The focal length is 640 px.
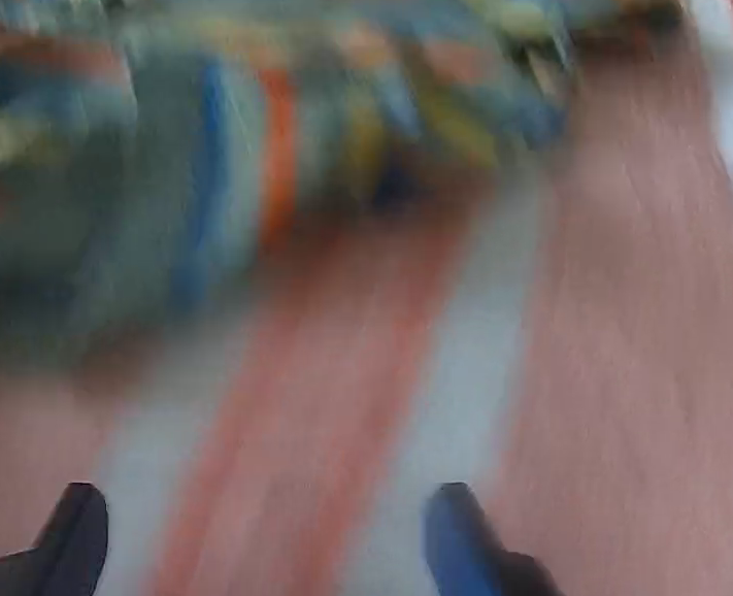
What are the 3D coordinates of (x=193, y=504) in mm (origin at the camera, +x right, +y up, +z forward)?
(-48, -59, 169)

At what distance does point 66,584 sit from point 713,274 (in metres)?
0.223

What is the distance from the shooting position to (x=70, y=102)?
22.9 centimetres

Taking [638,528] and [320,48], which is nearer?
[638,528]

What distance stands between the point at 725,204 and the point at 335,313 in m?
0.170

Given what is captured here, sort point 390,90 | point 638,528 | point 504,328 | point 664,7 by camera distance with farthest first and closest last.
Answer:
point 664,7
point 390,90
point 504,328
point 638,528

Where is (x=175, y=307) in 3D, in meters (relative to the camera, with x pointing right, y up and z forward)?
(-0.061, -0.003, 0.199)

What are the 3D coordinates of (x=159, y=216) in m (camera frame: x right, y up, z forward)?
(-0.070, 0.028, 0.207)

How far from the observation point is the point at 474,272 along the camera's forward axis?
0.207 meters

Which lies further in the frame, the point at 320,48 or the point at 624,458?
the point at 320,48

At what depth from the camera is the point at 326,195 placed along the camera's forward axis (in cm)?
22.0

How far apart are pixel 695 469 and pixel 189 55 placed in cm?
24.4

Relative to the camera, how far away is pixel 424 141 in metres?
0.232

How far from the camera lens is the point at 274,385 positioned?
18.5 cm

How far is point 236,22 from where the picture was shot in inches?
11.48

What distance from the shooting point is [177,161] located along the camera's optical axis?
214mm

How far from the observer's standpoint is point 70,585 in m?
0.084

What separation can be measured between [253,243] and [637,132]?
17.4 centimetres

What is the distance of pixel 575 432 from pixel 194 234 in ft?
0.447

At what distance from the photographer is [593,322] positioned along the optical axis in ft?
0.645

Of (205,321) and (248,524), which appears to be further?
(205,321)

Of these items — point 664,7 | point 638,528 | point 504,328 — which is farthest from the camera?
point 664,7

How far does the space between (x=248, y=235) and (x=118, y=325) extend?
0.053m
